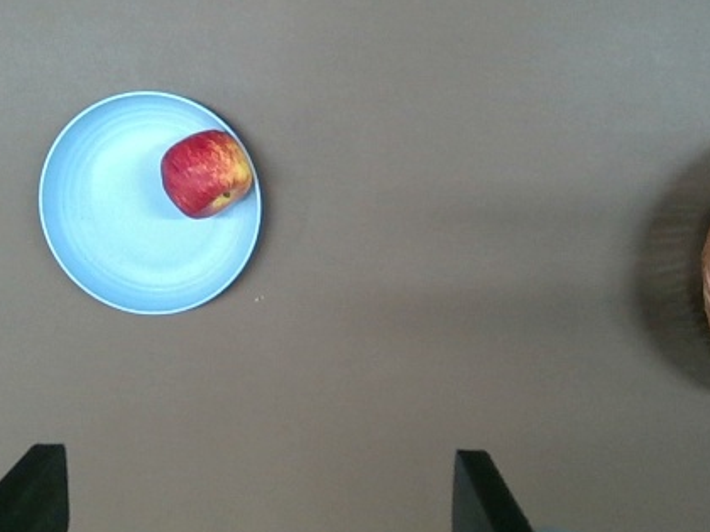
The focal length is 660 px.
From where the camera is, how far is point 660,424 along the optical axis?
2.128ft

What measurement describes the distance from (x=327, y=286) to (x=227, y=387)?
0.138m

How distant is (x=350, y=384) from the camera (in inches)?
24.72

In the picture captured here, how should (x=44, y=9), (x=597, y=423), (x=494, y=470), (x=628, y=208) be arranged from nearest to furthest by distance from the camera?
1. (x=494, y=470)
2. (x=44, y=9)
3. (x=628, y=208)
4. (x=597, y=423)

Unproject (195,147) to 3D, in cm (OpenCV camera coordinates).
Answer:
(-12.8, -9.5, 51.4)

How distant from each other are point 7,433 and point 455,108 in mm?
528

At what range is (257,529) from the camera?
654 millimetres

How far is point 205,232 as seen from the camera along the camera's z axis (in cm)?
58.5

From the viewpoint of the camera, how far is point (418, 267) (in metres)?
0.608

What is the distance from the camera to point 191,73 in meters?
0.563

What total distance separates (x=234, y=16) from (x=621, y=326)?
451 millimetres

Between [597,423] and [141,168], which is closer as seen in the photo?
[141,168]

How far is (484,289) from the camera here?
0.615 m

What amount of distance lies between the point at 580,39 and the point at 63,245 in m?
0.490

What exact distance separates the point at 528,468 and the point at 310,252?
0.298m

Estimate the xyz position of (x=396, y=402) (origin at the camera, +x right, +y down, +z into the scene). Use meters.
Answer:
(0.038, 0.130, 0.633)

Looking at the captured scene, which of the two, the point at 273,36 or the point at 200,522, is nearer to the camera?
the point at 273,36

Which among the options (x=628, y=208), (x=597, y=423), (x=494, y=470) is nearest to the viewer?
(x=494, y=470)

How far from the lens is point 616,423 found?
0.647 metres

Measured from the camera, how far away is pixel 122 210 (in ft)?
1.902

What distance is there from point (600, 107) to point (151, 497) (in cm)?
56.0

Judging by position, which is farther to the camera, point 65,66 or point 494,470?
point 65,66

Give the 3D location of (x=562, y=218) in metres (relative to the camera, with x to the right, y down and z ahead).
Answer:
(0.185, -0.043, 0.605)
